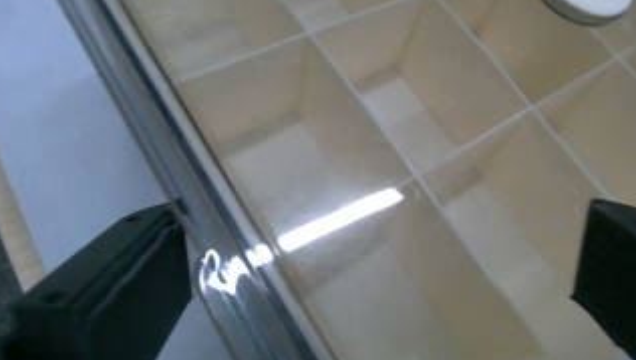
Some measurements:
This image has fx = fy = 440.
**Question:** The surface at (262, 346) further away than the surface at (47, 101)?
**Answer:** no

**Question:** Taking depth into account, what's the distance between the surface at (373, 81) and the surface at (266, 310) (m)?
**Answer:** around 0.158 m

**Question:** Report the depth value at the surface at (83, 218). Measure in m.
**Answer:** around 0.163 m

